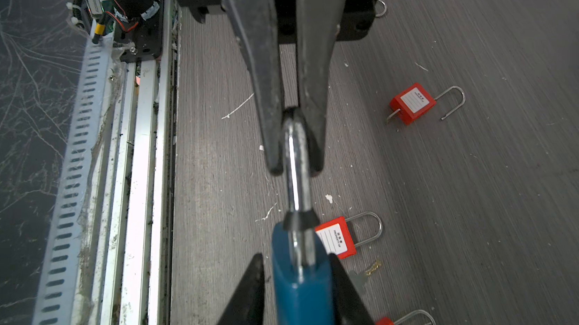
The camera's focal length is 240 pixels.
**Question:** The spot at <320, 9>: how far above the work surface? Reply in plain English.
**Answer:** It's 0.249 metres up.

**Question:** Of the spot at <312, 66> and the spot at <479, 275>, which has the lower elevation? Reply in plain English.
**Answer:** It's the spot at <479, 275>.

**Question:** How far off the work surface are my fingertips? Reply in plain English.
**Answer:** The drop is 0.194 metres.

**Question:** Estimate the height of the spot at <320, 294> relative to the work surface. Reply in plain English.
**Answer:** Its height is 0.224 metres.

